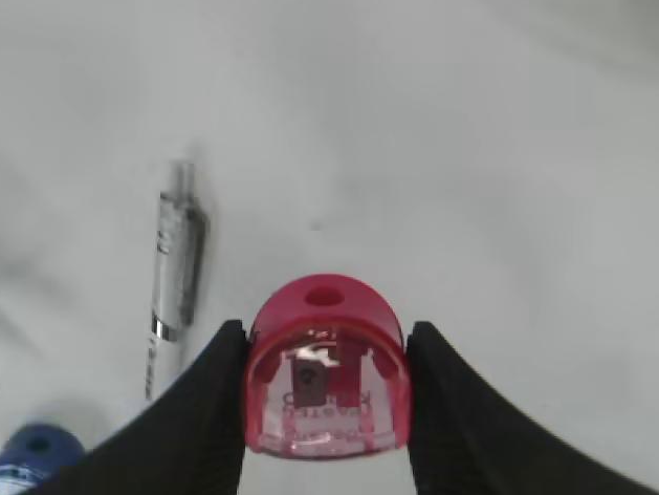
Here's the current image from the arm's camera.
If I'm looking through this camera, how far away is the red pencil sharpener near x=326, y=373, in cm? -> 10.2 cm
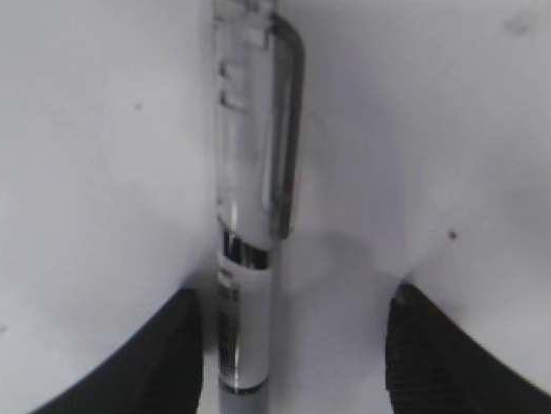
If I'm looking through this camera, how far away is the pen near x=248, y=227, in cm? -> 9.9 cm
